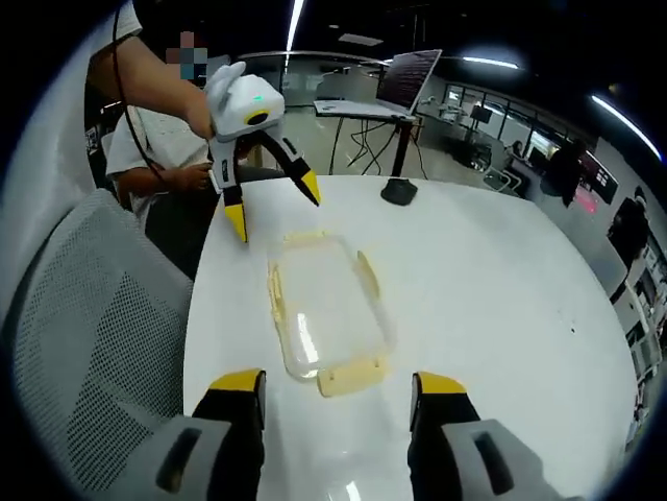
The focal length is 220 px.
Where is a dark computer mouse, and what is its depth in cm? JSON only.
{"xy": [399, 192], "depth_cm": 39.0}
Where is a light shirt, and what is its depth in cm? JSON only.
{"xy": [168, 140], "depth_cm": 46.5}
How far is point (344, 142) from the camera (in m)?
2.455
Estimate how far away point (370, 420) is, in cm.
15.3
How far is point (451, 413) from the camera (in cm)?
6.0
